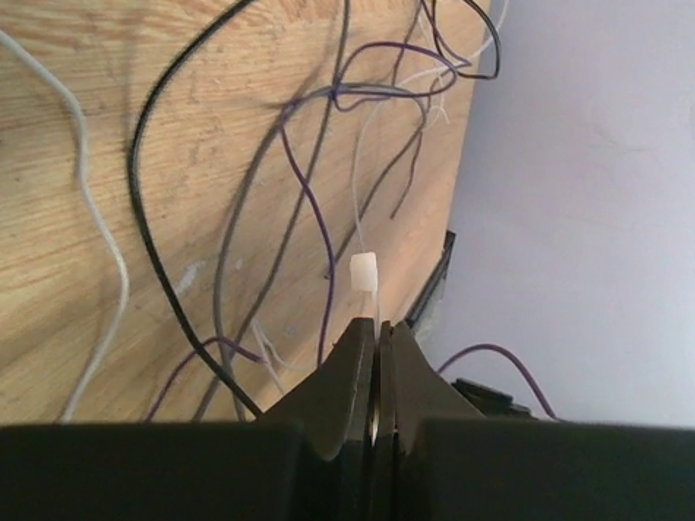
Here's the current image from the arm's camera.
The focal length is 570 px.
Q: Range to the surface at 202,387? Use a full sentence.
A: Measured from the camera, the surface at 202,387 is 9.4 inches away.
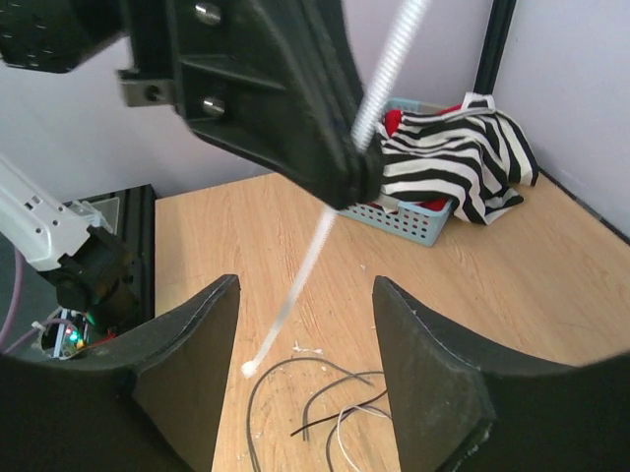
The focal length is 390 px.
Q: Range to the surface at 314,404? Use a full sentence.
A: Measured from the camera, the surface at 314,404 is 17.7 inches away.
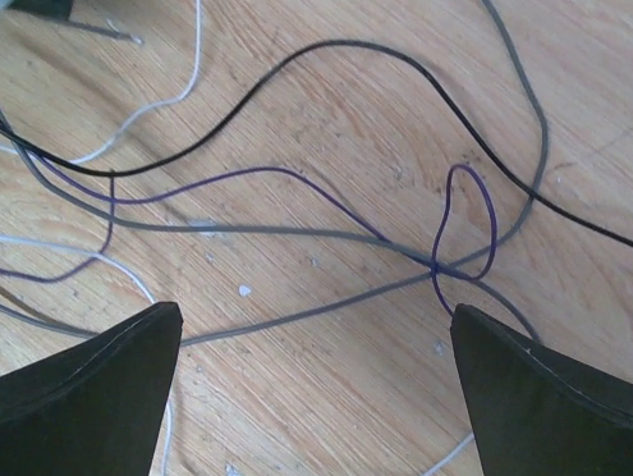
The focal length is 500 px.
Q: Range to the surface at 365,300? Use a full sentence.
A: Measured from the camera, the surface at 365,300 is 9.1 inches away.
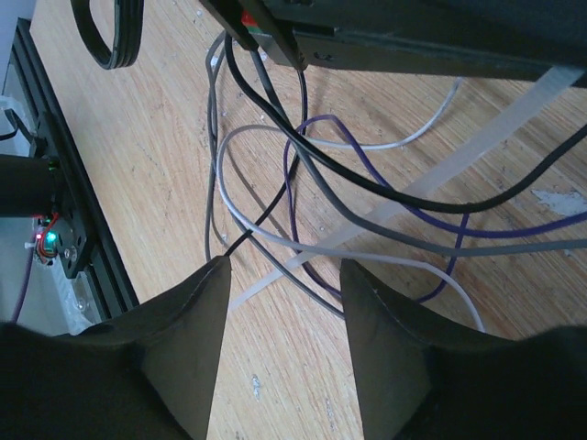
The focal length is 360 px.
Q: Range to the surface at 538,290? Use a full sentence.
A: Measured from the camera, the surface at 538,290 is 4.6 inches away.
